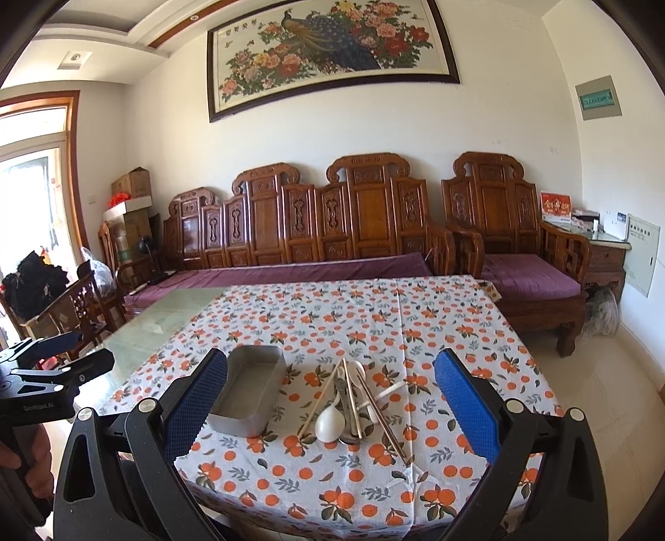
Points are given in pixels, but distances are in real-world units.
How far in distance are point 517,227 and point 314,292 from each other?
4.477 ft

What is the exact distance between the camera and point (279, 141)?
1542 mm

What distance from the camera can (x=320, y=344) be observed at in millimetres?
613

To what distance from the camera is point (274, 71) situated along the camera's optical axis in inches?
52.08

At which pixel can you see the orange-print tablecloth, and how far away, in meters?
(332, 316), 0.735 meters

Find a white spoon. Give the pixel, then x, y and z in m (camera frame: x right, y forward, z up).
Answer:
(330, 423), at (-0.001, 0.359, -0.224)

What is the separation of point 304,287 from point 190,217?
1.452 metres

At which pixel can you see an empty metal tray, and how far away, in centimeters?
(245, 394), 46.5 centimeters

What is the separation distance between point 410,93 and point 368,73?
0.995ft

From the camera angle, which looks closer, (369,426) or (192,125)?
(369,426)

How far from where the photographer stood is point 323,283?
3.190 feet

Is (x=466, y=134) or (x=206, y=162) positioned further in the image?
(x=206, y=162)

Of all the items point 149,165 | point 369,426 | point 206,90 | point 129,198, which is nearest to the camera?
point 369,426

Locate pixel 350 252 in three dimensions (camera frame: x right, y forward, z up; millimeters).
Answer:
(123, 1579, 173)

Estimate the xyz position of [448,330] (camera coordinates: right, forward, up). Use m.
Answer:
(0.294, 0.588, -0.124)

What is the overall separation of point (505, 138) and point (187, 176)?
241.5cm

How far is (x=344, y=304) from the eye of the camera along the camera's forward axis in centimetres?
78.8

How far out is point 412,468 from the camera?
0.281m

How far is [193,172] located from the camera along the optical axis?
173.2 cm

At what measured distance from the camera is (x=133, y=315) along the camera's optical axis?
145.0 cm

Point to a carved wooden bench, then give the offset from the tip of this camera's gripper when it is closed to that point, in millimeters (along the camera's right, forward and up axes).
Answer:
[311,233], offset (-124, 1485, 340)
